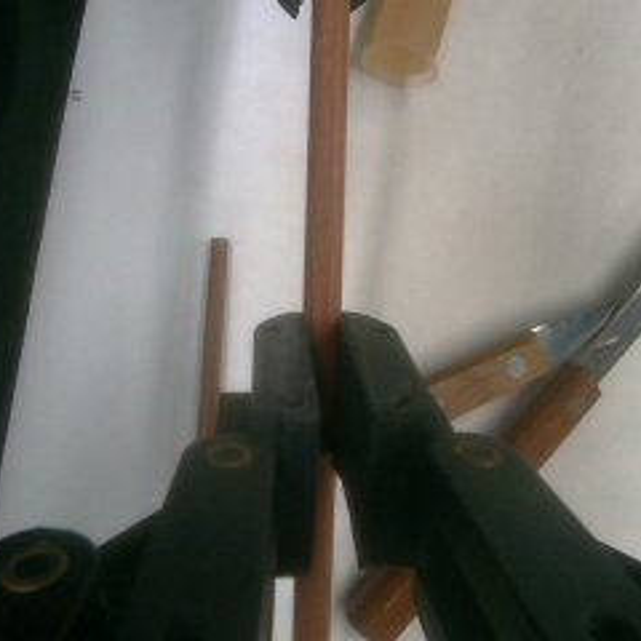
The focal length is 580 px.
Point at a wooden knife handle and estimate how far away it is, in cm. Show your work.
Position in the image: (508, 367)
Opposite edges: (481, 356), (498, 394)
Size in pixels = sqrt((498 - 481)**2 + (394 - 356)**2) = 42 px
Physical size ~ 1.2 cm
Distance from the camera = focal length * physical size / size in pixels = 580 * 1.2 / 42 = 16.6 cm
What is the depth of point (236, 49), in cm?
15.7
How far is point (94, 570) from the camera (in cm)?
5.6
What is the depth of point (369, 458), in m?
0.075
